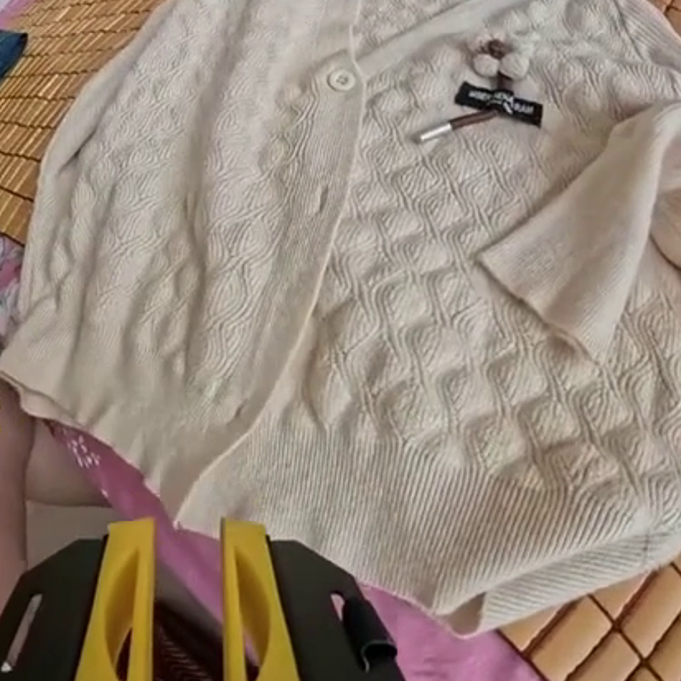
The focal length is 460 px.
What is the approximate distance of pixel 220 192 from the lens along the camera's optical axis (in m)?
0.252

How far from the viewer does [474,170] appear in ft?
0.749

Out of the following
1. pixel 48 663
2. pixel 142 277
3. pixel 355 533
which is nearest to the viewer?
pixel 48 663

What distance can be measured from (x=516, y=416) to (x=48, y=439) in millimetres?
291

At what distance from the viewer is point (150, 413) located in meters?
0.220

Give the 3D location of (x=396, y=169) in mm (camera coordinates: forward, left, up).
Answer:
(236, -30, 85)

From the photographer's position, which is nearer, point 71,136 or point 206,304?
point 206,304

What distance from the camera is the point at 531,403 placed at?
0.597 ft

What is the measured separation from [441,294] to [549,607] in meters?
0.129

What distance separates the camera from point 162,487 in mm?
208

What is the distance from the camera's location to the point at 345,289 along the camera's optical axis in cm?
21.4

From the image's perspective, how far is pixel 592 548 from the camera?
6.08 inches

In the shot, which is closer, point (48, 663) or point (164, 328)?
point (48, 663)

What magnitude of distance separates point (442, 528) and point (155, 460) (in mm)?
140

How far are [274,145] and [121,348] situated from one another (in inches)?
5.53

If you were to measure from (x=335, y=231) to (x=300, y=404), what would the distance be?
0.276 feet

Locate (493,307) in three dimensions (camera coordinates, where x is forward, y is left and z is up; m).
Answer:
(0.199, -0.063, 0.016)

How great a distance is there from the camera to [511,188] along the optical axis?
221 millimetres

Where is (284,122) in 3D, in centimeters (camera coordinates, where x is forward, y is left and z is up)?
(26.6, 2.4, 12.6)

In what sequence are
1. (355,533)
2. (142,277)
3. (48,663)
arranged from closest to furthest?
1. (48,663)
2. (355,533)
3. (142,277)

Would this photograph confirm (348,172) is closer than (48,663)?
No

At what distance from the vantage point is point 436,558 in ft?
0.537

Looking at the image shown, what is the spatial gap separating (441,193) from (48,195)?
0.258 m
